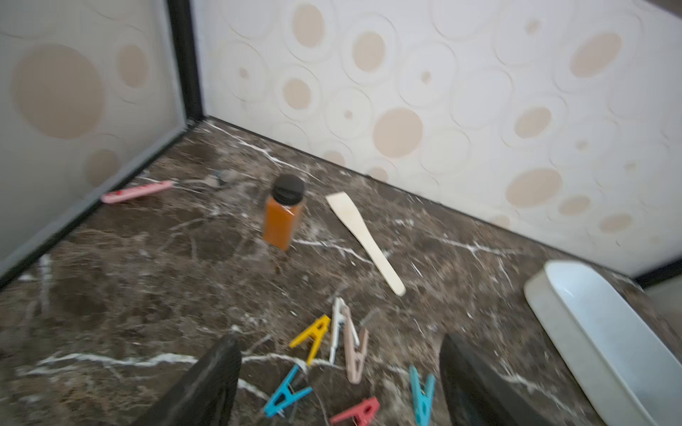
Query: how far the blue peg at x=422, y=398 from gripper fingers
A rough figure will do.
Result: Roughly 27 cm.
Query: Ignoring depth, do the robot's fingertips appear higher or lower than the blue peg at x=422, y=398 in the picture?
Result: In the picture, the robot's fingertips appear higher than the blue peg at x=422, y=398.
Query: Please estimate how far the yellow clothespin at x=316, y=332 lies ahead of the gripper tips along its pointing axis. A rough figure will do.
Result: Around 14 cm to go.
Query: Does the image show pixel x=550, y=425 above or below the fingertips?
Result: Pixel x=550, y=425 appears below the fingertips in the image.
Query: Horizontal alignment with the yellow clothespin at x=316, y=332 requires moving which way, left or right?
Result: Looks like left.
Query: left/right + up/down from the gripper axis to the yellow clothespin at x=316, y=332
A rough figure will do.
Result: Shift 3 cm left and 17 cm down.
